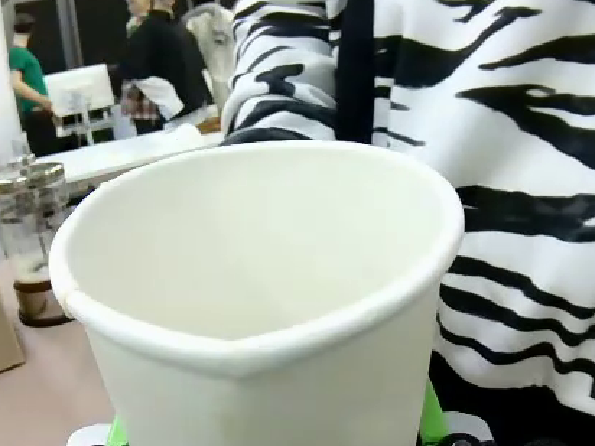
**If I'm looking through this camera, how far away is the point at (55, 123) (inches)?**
The depth of the point at (55, 123) is 167.0 in.

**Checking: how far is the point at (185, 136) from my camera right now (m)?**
The distance between the lens and the point at (185, 136) is 1.781 m.

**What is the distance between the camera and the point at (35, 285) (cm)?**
Relative to the camera, the point at (35, 285) sits at a depth of 51.3 cm.

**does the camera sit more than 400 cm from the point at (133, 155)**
no

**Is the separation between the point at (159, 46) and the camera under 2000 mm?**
no

